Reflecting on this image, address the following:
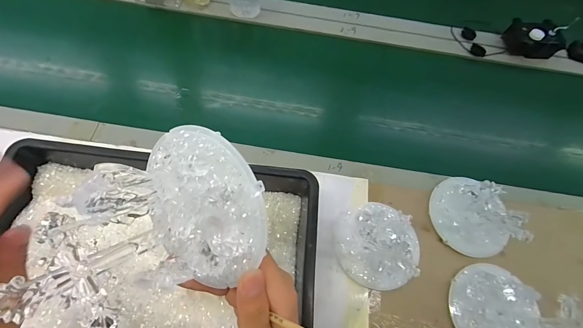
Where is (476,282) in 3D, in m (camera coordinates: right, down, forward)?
(0.268, 0.172, 0.439)

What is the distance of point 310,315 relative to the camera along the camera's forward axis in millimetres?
337

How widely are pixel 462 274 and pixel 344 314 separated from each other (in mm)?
194

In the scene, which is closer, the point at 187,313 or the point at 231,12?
the point at 187,313

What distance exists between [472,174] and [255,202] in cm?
60.8

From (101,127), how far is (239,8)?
1.244 ft

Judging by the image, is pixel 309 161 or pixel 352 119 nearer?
pixel 309 161

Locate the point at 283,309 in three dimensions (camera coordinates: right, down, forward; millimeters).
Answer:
(-6, 107, 216)

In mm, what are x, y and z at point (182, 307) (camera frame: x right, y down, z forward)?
(-138, 181, 365)

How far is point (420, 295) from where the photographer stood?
443 millimetres

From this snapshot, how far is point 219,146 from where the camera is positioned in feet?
0.684

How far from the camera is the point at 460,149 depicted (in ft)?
2.181

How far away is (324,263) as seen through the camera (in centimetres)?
45.5

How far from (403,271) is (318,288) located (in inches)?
5.09

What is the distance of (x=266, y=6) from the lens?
26.31 inches

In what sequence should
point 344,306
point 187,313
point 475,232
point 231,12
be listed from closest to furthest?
point 187,313
point 344,306
point 475,232
point 231,12

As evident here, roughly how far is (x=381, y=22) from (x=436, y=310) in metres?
0.591

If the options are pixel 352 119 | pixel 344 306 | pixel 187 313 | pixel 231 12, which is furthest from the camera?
pixel 352 119

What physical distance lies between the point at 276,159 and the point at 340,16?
39.0 centimetres

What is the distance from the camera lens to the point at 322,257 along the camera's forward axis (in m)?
0.460

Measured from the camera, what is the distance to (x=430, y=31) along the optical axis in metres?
0.686

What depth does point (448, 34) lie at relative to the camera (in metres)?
0.688

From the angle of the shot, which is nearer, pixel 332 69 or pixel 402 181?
pixel 402 181
